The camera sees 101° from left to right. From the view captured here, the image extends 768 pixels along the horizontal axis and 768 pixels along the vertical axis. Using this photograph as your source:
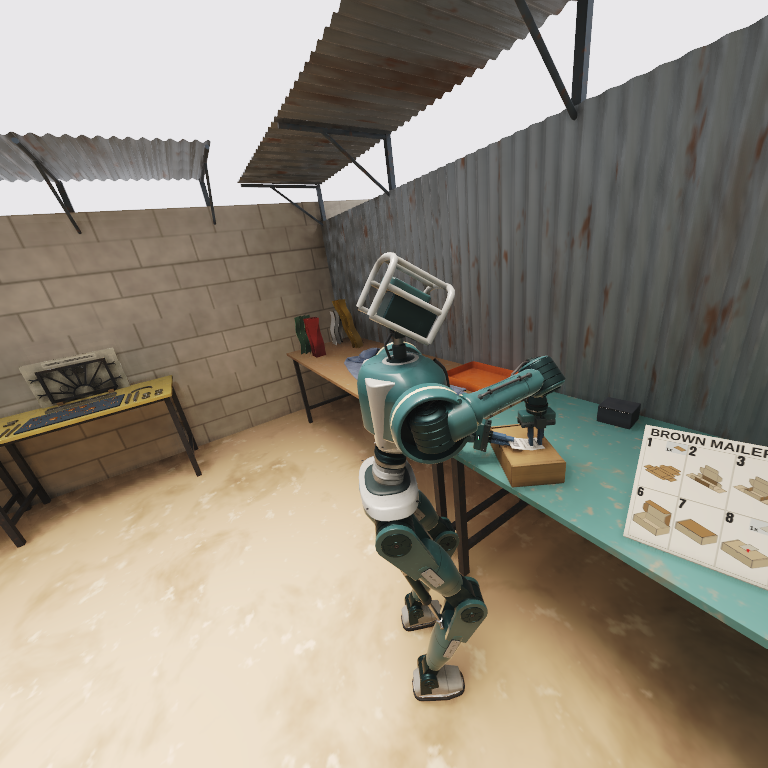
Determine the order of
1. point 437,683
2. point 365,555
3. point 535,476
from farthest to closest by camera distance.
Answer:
1. point 365,555
2. point 437,683
3. point 535,476

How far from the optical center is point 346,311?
2.914 meters

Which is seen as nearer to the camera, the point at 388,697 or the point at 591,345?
the point at 388,697

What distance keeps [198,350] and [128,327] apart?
560mm

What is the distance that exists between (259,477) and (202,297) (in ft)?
5.849

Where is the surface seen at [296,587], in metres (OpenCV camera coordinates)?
(-0.466, 1.083, 1.691)

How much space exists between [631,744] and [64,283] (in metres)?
4.132

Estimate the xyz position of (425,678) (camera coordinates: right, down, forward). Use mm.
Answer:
(150, 1064, 1148)

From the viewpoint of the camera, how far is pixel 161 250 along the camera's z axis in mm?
2779

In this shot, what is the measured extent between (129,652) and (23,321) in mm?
2533

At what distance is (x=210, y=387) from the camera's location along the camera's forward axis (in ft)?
10.664

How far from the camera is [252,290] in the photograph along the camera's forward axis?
3239mm

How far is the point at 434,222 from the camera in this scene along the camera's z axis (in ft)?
6.694

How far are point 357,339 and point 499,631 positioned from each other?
2310 millimetres

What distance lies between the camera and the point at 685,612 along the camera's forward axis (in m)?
1.342

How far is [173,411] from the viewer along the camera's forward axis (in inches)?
101.39

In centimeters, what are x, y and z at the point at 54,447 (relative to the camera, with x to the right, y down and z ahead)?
(-281.9, 54.3, 272.0)

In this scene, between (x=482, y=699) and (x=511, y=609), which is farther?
(x=511, y=609)

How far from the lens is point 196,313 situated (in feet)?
9.942

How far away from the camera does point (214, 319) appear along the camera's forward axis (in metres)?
3.122

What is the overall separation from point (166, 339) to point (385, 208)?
229.5 cm

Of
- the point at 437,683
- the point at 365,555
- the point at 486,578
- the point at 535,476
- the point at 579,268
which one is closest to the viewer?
the point at 535,476

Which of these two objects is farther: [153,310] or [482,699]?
[153,310]
